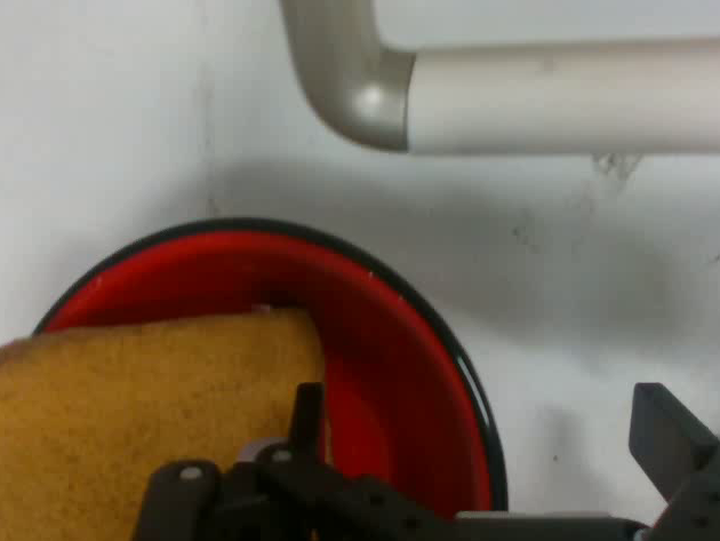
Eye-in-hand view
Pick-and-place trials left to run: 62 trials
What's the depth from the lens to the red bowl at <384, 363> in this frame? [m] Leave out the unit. 0.22
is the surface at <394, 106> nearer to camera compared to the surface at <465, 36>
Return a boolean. true
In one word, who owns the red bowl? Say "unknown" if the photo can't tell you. Unknown
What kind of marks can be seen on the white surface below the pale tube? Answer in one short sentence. The white surface has small dark smudges and specks on it.
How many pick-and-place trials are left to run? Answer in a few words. 62 trials left
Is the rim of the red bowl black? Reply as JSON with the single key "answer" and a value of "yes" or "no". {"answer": "yes"}
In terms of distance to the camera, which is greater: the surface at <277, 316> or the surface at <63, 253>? surface at <63, 253>
